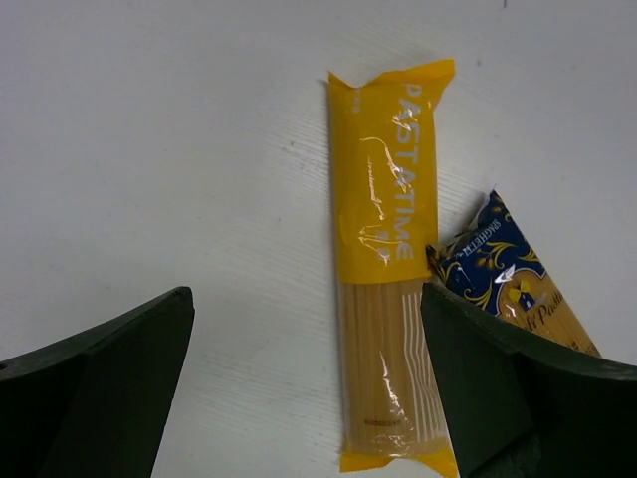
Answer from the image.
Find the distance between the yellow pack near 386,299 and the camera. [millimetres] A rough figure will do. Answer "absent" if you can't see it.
279 millimeters

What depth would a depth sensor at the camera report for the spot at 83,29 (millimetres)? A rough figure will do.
280 millimeters

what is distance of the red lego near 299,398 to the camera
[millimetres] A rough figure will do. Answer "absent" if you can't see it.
absent

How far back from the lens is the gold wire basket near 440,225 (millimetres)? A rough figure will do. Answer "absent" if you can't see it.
absent

